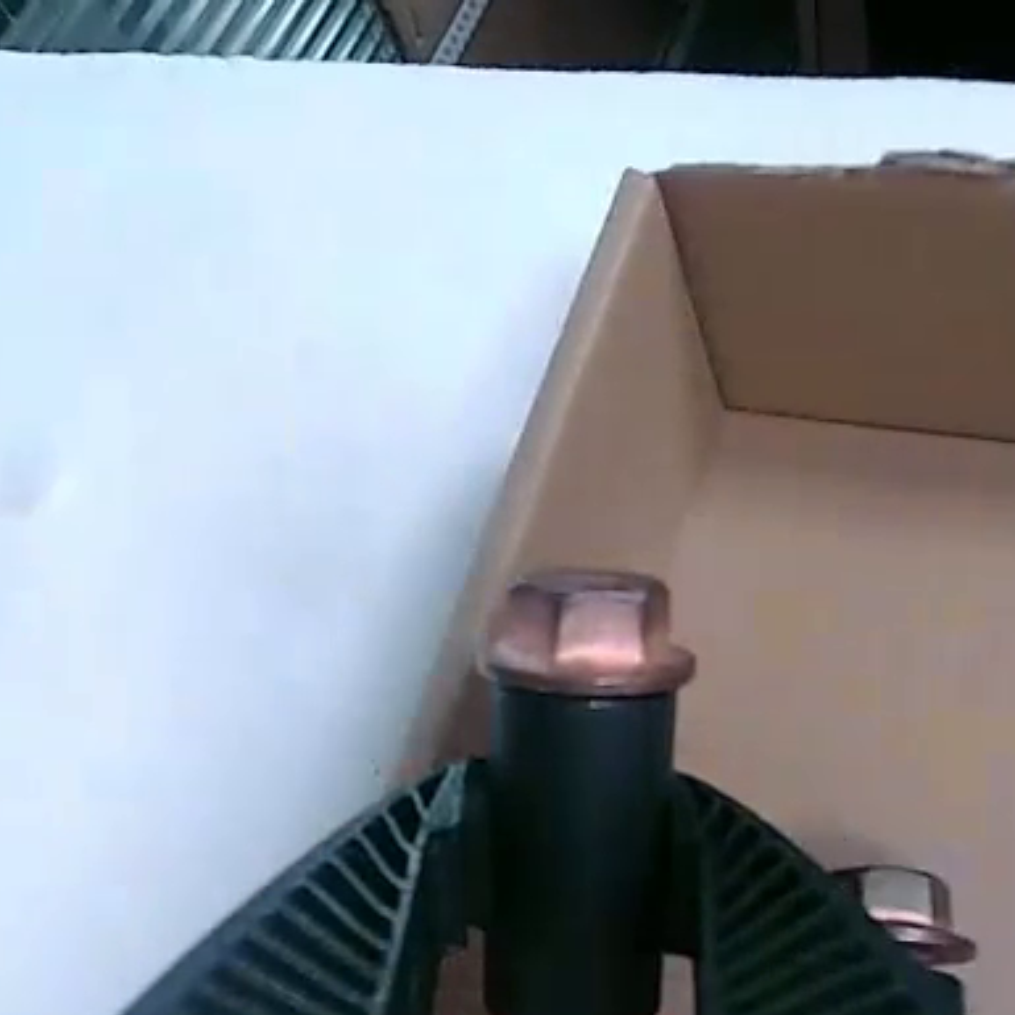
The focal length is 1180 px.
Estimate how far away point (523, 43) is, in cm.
102.9
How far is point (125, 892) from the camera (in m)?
0.192
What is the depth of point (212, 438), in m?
0.236
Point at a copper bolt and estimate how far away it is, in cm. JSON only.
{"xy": [902, 897], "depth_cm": 14.7}
